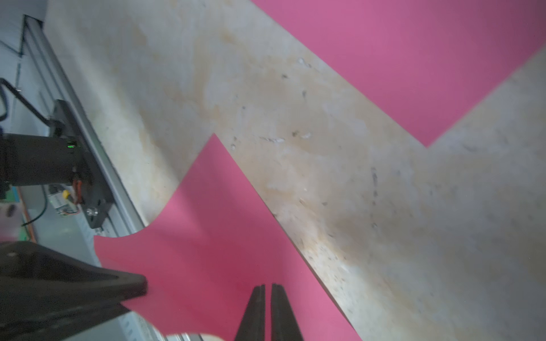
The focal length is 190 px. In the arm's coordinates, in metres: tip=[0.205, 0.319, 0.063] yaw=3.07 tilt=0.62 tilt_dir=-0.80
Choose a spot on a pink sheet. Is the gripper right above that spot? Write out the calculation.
Pink sheet: at (215, 246)
Spot straight below the gripper: (303, 249)
Error right in the image ≈ -0.087 m
Error up in the image ≈ -0.014 m
Image right, in the arm's axes = (cos(yaw), sin(yaw)) = (cos(3.07), sin(3.07)) = (-0.997, 0.072)
Image up, in the arm's axes = (-sin(yaw), cos(yaw)) = (-0.072, -0.997)
Move = error right × image right + error up × image up = -0.087 × (-0.997, 0.072) + (-0.014) × (-0.072, -0.997) = (0.088, 0.008) m
Target = tip + move = (0.205, 0.319) + (0.088, 0.008) = (0.293, 0.327) m
Length of the move = √(0.088² + 0.008²) = 0.088 m
Lined up (within 0.02 m)? 0.088 ≥ 0.02, so no
